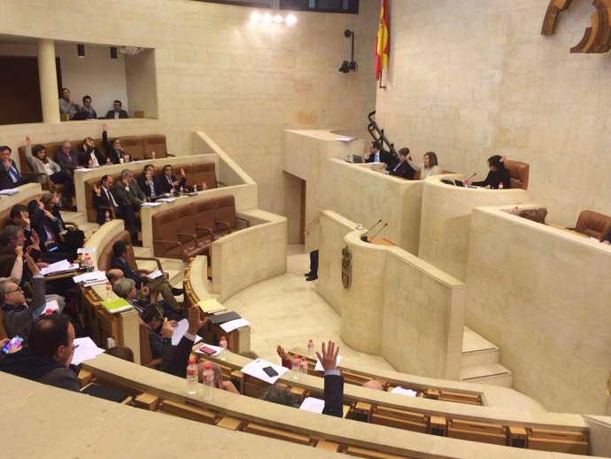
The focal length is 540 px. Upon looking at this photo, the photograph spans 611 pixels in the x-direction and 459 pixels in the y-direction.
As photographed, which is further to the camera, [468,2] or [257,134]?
[257,134]

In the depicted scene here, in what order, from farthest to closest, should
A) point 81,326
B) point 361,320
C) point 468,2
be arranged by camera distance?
point 468,2, point 361,320, point 81,326

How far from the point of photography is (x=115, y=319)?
171 inches

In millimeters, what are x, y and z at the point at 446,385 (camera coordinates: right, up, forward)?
(1143, -1265, 4332)

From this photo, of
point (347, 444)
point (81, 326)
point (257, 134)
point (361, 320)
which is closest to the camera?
point (347, 444)

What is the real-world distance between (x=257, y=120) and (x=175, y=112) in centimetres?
208

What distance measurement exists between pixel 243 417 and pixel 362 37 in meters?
12.8

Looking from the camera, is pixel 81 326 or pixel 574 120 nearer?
pixel 81 326

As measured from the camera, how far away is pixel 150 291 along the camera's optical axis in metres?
6.23

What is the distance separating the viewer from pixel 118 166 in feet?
30.9

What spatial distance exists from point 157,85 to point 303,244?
5.55m

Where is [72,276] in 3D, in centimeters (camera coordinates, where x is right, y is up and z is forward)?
(-233, -46, 534)

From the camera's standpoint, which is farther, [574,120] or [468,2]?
[468,2]

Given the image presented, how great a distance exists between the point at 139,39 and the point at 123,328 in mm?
8714

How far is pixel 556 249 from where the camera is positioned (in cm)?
566

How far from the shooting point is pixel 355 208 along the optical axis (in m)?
9.88

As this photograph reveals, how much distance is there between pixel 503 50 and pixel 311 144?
4.57m

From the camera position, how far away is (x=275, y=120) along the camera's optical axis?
13.5 meters

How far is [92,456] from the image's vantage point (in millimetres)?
1818

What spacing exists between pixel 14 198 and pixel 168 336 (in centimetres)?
398

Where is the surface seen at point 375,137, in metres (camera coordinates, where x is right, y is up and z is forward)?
(1.71, 2.23, 13.02)

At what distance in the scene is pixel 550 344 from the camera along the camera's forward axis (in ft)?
19.0

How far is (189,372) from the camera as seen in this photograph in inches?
116
